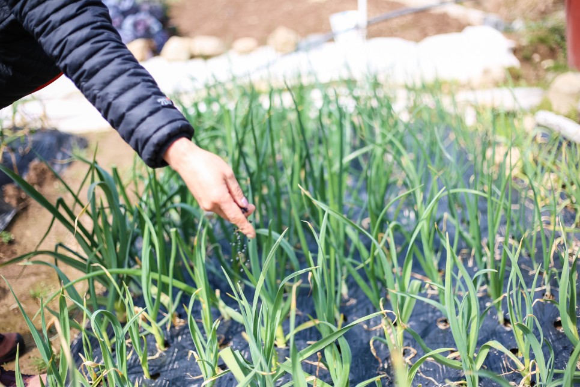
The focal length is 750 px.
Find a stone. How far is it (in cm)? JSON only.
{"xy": [206, 46], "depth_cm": 373.5}
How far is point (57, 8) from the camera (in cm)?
101.3
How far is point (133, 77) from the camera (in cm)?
102.1
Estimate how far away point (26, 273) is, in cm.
138.9
